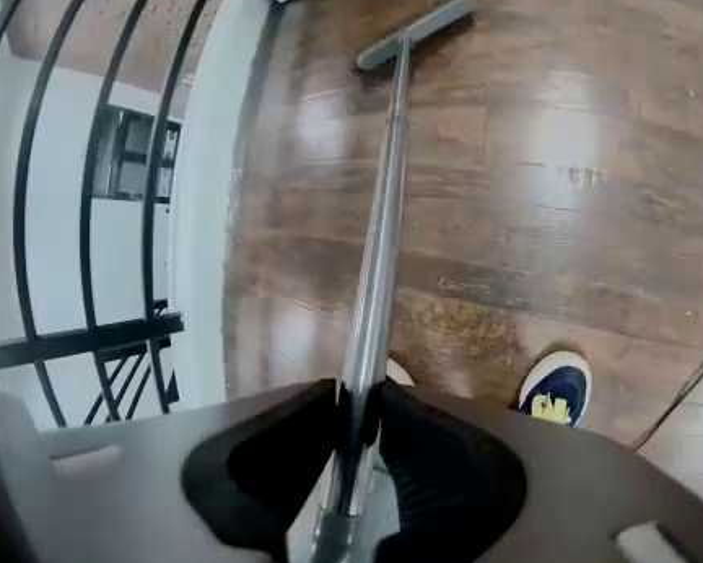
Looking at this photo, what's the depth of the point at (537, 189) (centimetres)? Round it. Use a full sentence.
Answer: The point at (537, 189) lies at roughly 30 centimeters from the camera.
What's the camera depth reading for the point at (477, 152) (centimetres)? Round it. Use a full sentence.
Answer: From the lens, the point at (477, 152) is about 34 centimeters away.
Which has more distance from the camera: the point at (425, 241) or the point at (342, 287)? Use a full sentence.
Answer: When the point at (342, 287) and the point at (425, 241) are compared by camera distance, the farther is the point at (342, 287).
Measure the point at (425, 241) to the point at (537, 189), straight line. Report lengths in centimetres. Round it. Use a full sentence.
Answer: Measured point to point, the point at (425, 241) and the point at (537, 189) are 20 centimeters apart.
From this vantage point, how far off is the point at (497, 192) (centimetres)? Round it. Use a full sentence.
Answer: In this image, the depth of the point at (497, 192) is roughly 34 centimeters.
